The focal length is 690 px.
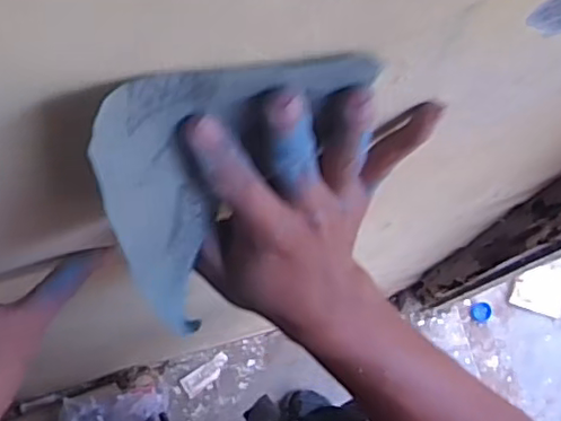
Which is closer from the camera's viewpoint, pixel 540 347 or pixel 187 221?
pixel 187 221

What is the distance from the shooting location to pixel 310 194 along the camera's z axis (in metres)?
0.29

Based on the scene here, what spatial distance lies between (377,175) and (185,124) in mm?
112

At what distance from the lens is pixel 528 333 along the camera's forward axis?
1.44 meters

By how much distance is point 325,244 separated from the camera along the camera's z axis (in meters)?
0.32

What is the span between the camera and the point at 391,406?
1.202 feet

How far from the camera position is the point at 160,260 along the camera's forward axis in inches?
10.34

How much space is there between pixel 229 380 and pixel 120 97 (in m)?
1.25

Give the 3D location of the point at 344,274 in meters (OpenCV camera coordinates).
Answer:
(0.033, 0.032, 0.347)

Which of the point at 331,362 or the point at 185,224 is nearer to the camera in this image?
the point at 185,224

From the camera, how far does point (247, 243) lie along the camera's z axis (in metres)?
0.30

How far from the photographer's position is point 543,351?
141.7 cm

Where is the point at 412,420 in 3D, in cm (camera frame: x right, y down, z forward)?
(7.1, 11.2, 37.0)

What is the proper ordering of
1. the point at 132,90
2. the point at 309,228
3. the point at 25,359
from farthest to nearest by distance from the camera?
1. the point at 25,359
2. the point at 309,228
3. the point at 132,90

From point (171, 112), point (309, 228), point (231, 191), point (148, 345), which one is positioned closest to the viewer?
point (171, 112)

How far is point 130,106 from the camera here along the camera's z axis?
0.658 feet

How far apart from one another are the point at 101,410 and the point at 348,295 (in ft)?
3.43

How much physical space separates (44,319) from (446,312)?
113.6 cm

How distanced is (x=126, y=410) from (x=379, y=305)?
1.04 m

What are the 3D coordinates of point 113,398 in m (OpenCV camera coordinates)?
(-0.310, 0.350, 1.300)

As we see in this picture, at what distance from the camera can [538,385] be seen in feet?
4.39

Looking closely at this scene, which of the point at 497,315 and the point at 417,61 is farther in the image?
the point at 497,315

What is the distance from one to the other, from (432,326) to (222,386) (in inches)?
16.99
